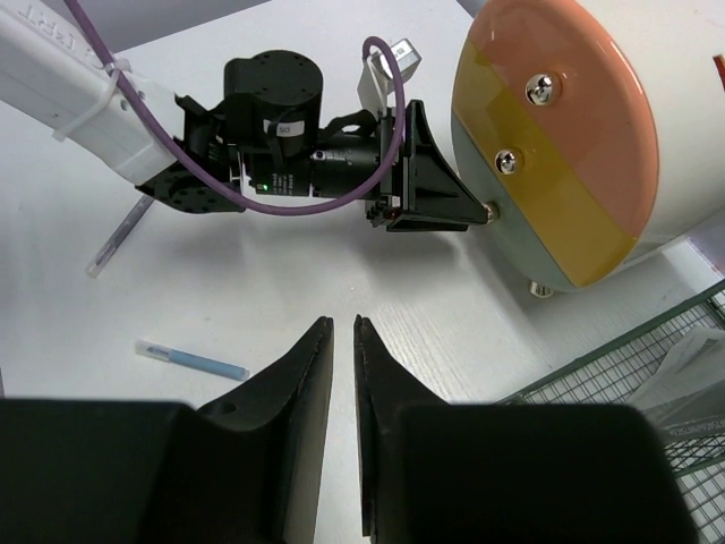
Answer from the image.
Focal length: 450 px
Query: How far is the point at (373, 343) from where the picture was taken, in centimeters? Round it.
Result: Roughly 12 centimeters.
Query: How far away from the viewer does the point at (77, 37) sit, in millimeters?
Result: Roughly 278 millimeters.
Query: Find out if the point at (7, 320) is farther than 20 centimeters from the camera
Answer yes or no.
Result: Yes.
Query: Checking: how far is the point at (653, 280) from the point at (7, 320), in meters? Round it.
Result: Roughly 0.68 meters.
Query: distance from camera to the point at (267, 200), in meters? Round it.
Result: Roughly 0.51 meters.
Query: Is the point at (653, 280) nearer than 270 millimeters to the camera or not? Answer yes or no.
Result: No.
